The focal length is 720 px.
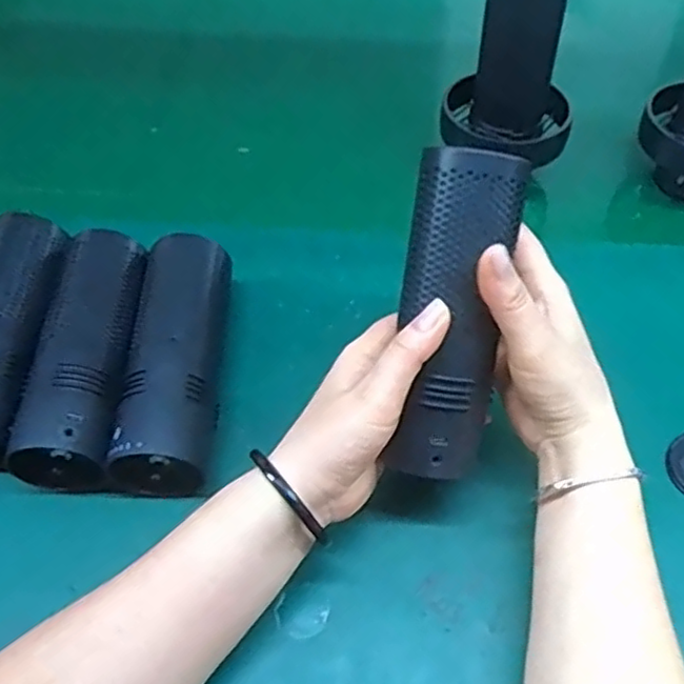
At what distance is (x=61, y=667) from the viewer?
31.9 centimetres

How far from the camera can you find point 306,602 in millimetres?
392

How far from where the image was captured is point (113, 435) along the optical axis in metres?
0.40

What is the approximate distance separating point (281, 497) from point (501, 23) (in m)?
0.36

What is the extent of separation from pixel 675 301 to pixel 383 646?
30.4 centimetres

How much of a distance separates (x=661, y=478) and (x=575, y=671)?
0.16 metres

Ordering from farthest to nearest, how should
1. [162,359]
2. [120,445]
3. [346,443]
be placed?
[162,359]
[120,445]
[346,443]

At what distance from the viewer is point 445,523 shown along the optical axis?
414 millimetres

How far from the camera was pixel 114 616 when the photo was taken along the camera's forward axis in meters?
0.33

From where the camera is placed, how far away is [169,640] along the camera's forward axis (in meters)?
0.33

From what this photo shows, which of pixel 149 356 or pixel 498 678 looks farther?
pixel 149 356

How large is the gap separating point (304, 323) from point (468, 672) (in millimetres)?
247

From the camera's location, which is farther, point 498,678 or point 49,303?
point 49,303

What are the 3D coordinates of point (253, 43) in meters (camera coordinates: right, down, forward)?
(-0.138, -0.470, 1.192)

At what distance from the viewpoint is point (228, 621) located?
33.8 centimetres

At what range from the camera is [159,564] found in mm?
345

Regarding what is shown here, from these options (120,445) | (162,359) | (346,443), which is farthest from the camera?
(162,359)

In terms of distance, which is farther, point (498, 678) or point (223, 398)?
point (223, 398)

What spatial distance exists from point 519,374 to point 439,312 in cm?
5.1

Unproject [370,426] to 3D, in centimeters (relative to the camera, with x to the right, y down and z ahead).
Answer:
(1.4, 4.1, 34.3)

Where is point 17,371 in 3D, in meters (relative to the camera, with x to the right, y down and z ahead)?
(-0.187, 0.018, 0.431)

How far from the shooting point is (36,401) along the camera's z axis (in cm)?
41.7

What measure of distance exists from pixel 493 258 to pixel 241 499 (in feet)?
0.54
